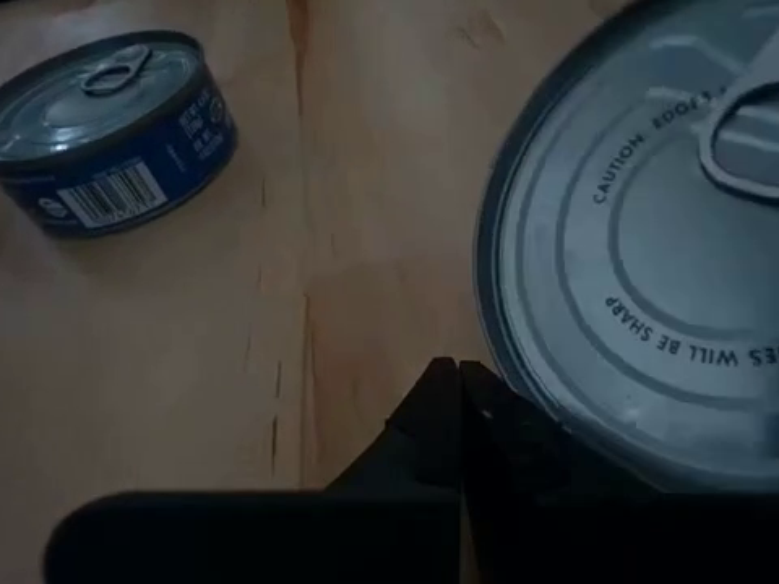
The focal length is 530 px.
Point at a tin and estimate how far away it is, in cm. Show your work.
Pixel: (99, 137)
Opposite edges: (0, 182), (218, 89)
Apparent size = √((218 − 0)² + (182 − 89)²) = 237 px
Actual size ≈ 7.7 cm
Depth = focal length × actual size / apparent size = 530 × 7.7 / 237 = 17.2 cm
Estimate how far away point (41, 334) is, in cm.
15.5
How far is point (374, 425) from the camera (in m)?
0.12
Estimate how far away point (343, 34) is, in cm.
26.0
